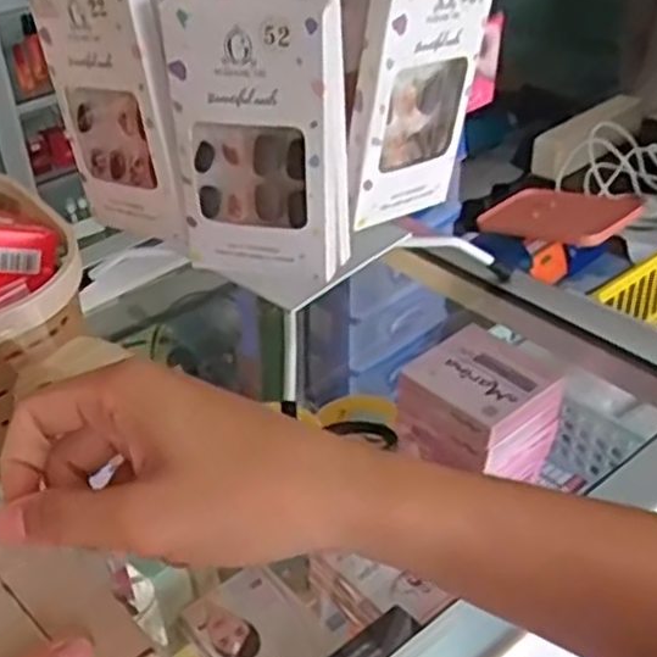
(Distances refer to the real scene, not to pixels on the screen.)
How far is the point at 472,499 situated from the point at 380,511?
33mm

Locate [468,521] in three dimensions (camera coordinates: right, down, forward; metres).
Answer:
(0.042, 0.058, 0.254)

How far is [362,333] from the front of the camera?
74.4 centimetres

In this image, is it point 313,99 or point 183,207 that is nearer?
point 313,99

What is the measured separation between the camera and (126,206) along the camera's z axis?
42.0 centimetres

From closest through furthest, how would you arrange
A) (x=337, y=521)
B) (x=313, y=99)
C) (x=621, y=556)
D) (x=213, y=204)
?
(x=337, y=521)
(x=621, y=556)
(x=313, y=99)
(x=213, y=204)

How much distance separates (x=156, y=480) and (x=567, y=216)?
806 millimetres

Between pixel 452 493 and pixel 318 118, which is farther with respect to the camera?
pixel 318 118

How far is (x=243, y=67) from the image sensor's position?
0.35 m

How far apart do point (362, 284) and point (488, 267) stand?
197 millimetres

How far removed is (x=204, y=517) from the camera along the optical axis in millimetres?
235

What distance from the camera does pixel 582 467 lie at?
731 mm

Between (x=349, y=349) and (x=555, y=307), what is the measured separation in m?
0.26

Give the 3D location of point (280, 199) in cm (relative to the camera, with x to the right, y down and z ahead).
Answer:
(-2.2, -5.6, 37.8)

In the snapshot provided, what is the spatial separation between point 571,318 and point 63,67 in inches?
12.24

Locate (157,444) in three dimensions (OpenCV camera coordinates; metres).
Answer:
(-0.051, 0.034, 0.243)

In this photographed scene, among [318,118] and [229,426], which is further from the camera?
[318,118]

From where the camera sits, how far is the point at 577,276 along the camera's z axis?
100.0cm

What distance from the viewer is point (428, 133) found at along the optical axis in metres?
0.42

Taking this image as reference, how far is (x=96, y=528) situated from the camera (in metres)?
0.24

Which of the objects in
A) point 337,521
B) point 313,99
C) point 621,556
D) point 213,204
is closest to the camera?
point 337,521

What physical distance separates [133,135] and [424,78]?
135mm

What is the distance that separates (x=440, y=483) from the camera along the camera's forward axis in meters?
0.26
